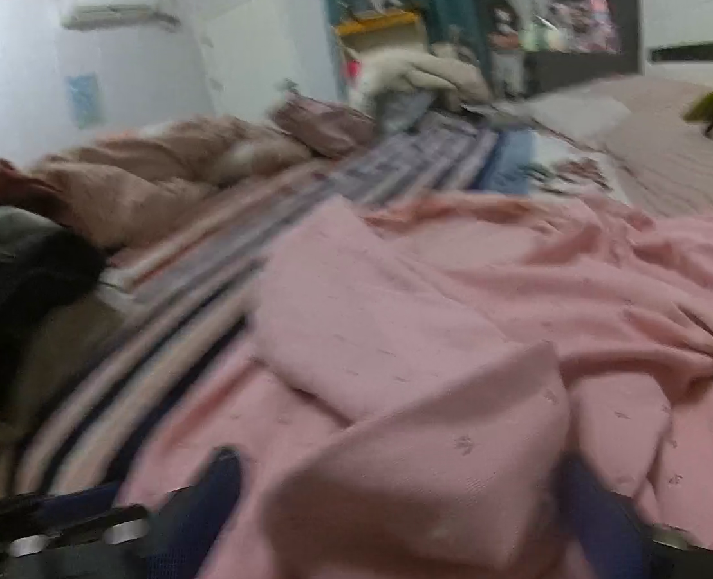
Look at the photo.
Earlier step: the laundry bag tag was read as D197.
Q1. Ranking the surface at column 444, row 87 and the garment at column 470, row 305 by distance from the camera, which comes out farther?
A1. The surface at column 444, row 87.

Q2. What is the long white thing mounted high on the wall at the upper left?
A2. An air conditioner

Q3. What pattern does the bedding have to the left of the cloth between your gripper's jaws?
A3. Stripes

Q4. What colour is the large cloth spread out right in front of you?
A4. The large cloth in front of you is pink.

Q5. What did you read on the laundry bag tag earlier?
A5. D197

